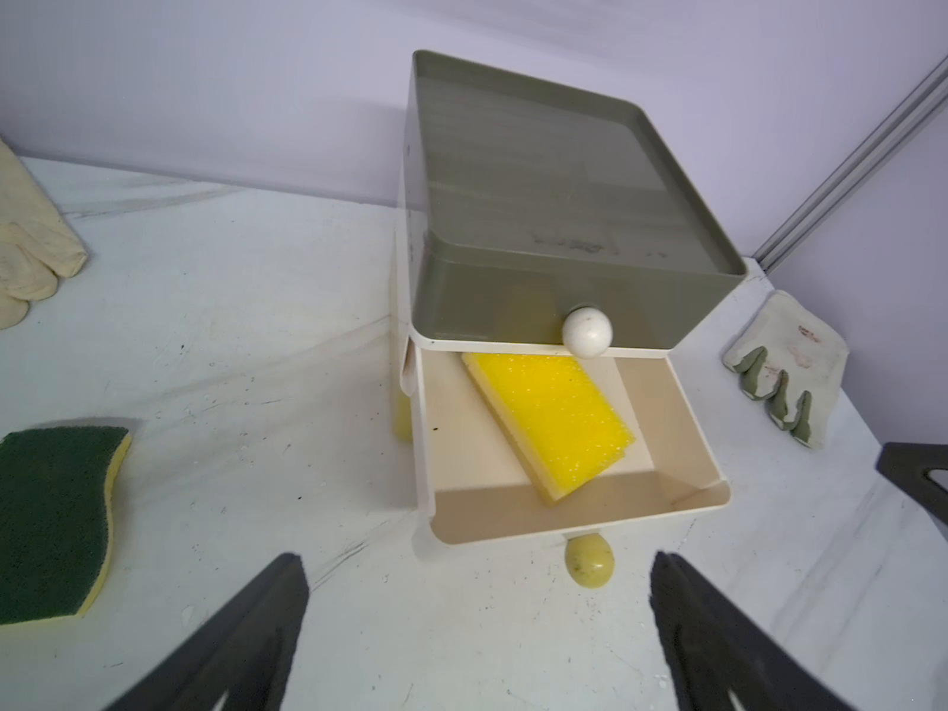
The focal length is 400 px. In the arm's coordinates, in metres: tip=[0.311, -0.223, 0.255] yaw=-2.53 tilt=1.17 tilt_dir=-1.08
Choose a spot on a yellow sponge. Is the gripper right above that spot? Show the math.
Yellow sponge: at (550, 417)
Where the gripper would land: (390, 656)
Error right in the picture ≈ 0.076 m
Error up in the picture ≈ 0.114 m
Picture right, in the arm's axes = (cos(yaw), sin(yaw)) = (cos(-2.53), sin(-2.53)) = (-0.819, -0.574)
Picture up, in the arm's axes = (-sin(yaw), cos(yaw)) = (0.574, -0.819)
Move = error right × picture right + error up × picture up = 0.076 × (-0.819, -0.574) + 0.114 × (0.574, -0.819) = (0.003, -0.137) m
Goal = tip + move = (0.311, -0.223) + (0.003, -0.137) = (0.314, -0.360) m
Distance to move = √(0.003² + (-0.137)²) = 0.137 m
Lined up (within 0.02 m)? 0.137 ≥ 0.02, so no
